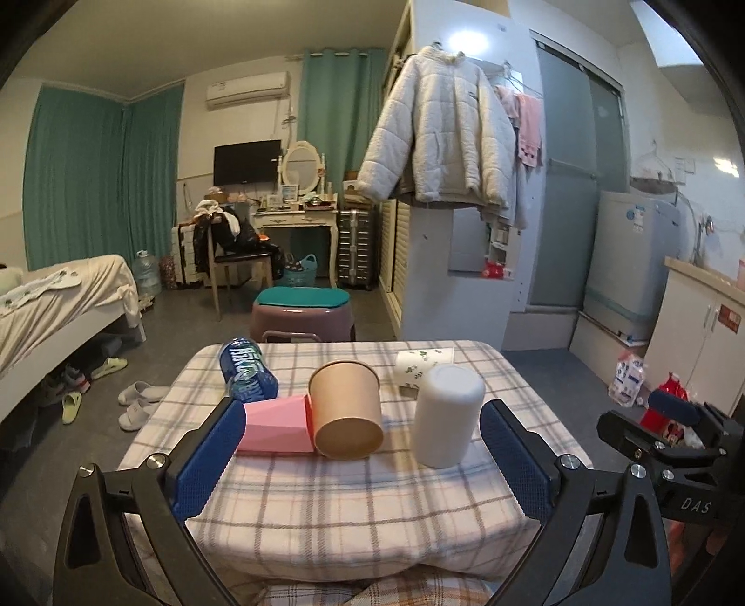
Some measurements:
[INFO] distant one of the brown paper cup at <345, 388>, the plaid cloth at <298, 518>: The brown paper cup.
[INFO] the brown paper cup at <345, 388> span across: 72 mm.
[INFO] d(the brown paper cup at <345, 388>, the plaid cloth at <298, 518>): 147 mm.
